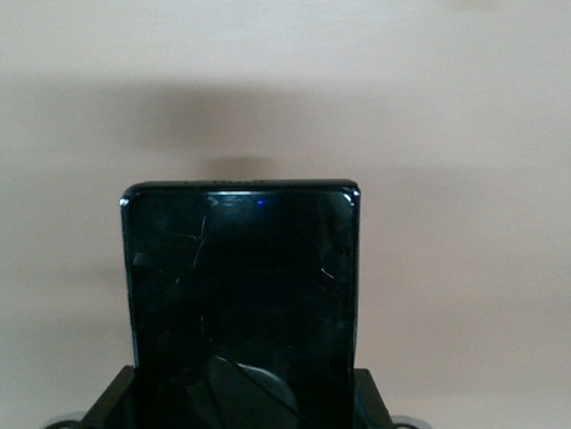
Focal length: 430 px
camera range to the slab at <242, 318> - 132 mm.
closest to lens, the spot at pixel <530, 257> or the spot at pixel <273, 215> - The spot at pixel <273, 215>.
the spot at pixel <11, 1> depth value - 189 mm.
